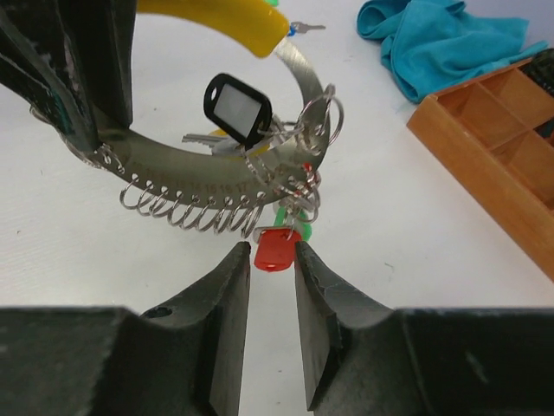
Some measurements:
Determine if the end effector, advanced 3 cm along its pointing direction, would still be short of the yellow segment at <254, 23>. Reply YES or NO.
YES

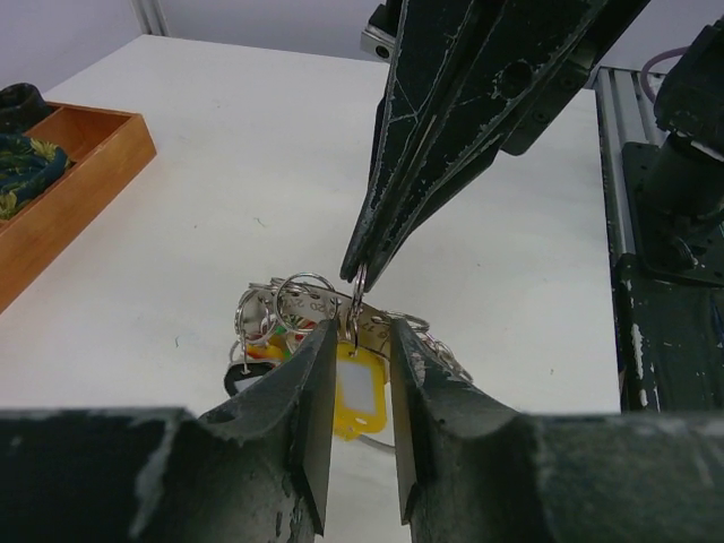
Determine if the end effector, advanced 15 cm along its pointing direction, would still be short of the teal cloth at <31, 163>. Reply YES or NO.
YES

